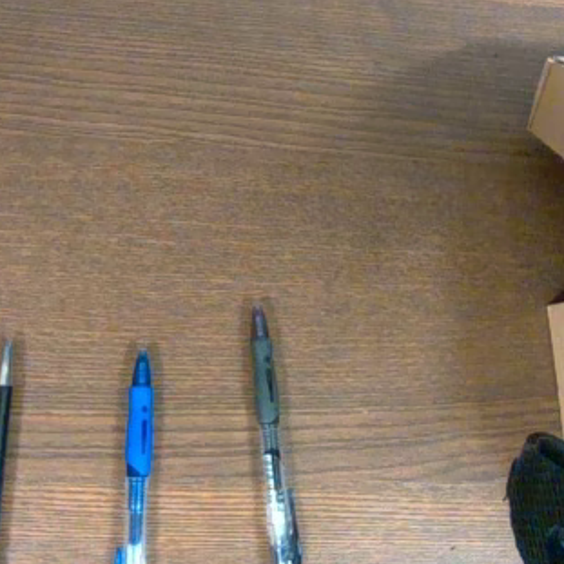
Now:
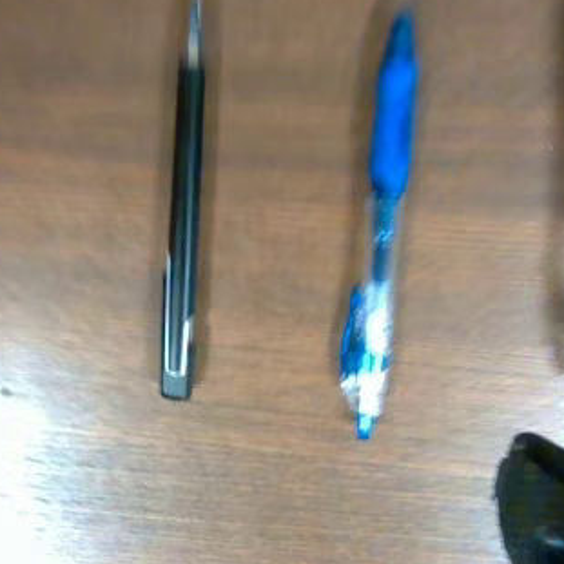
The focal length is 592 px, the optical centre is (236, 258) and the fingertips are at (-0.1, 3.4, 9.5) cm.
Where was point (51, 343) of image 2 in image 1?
out of view
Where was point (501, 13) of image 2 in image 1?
[205, 352]
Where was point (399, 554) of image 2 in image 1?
out of view
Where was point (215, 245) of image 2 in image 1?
[14, 521]
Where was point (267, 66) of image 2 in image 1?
[56, 386]
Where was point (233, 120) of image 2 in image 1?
[31, 425]
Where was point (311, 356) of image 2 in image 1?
out of view
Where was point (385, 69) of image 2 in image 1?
[131, 390]
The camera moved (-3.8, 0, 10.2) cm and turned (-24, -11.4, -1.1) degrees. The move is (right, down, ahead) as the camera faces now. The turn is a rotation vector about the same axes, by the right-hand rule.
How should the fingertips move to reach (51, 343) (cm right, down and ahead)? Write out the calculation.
Match in image 1: out of view, so can't triangulate
Depth ≈ 22.3 cm
Right of the camera = (x - centre x) · depth / focal length = (51 - 236) · 22.3 / 592 = -7.0 cm
Down from the camera = (y - centre y) · depth / focal length = (343 - 258) · 22.3 / 592 = 3.2 cm
Offset = (right, down, depth) - fingertips = (-7.0, 3.2, 22.3) - (-0.1, 3.4, 9.5) = (-6.9, -0.2, 12.8) cm
Between the fingers? no
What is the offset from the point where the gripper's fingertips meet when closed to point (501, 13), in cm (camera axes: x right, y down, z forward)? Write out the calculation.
Match in image 1: (205, 352)
Lens distortion: small
With the camera's turn undone = (205, 352) rotated by (24, 11.4, 1.1) degrees = (326, 99)
Shift in x = 326 - 501 = -175 px
Pixels from centre = 326 - 236 = 90 px
Depth = (focal length · move right - pixels from centre · move ahead) / shift = (592 · (-3.8) - 90 · 10.2) / (-175) = (-2249.6 - 918) / (-175) = -3167.6 / (-175) = 18.1 cm
Right of the camera = (x - centre x) · depth / focal length = (501 - 236) · 18.1 / 592 = 8.1 cm
Down from the camera = (y - centre y) · depth / focal length = (13 - 258) · 18.1 / 592 = -7.5 cm
Offset = (right, down, depth) - fingertips = (8.1, -7.5, 18.1) - (-0.1, 3.4, 9.5) = (8.2, -10.9, 8.6) cm
Between the fingers? no
